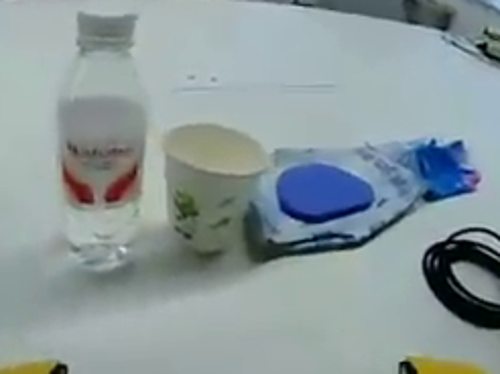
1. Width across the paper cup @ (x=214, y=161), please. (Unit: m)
The paper cup @ (x=214, y=161) has a width of 0.059 m.
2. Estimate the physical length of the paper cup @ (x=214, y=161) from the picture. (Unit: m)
Judging from the image, the paper cup @ (x=214, y=161) is about 0.095 m long.
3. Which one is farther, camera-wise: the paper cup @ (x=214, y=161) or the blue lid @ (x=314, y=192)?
Comparing the blue lid @ (x=314, y=192) and the paper cup @ (x=214, y=161), the more distant object is the blue lid.
